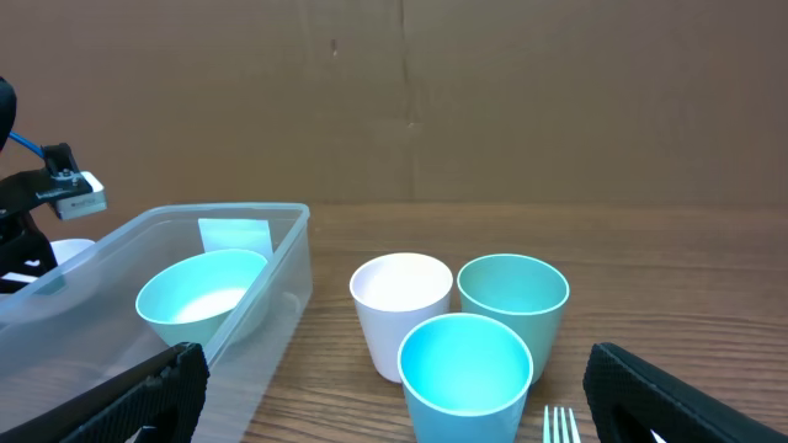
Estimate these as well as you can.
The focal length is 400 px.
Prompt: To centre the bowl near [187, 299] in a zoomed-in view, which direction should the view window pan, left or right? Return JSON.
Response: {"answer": "left"}

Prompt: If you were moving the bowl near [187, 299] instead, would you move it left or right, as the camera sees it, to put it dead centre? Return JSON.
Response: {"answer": "right"}

